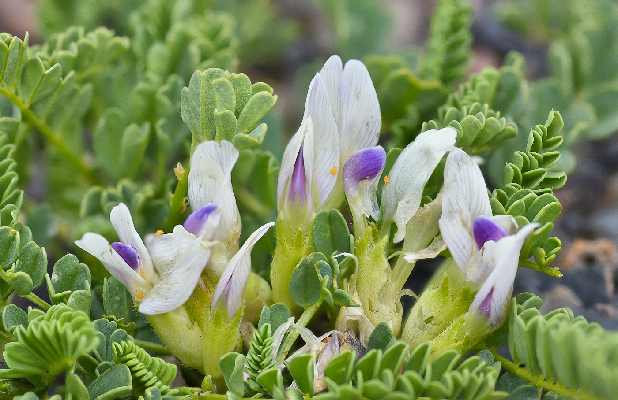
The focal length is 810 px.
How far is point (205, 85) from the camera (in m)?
0.099
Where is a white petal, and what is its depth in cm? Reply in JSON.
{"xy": [322, 138], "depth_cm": 9.9}
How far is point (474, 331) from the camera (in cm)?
9.8
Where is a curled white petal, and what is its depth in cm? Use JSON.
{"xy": [461, 205], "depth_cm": 9.6}
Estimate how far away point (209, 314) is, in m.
0.100
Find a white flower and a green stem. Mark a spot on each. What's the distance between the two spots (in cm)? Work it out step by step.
White flower: pixel (480, 236), depth ~ 9.4 cm
Green stem: pixel (296, 331), depth ~ 9.9 cm
Gap across the image ~ 2.4 cm
Depth gap = 9.9 - 9.4 = 0.5 cm
Distance = sqrt(gap across the image**2 + depth gap**2) = sqrt(2.4**2 + 0.5**2) = 2.5 cm
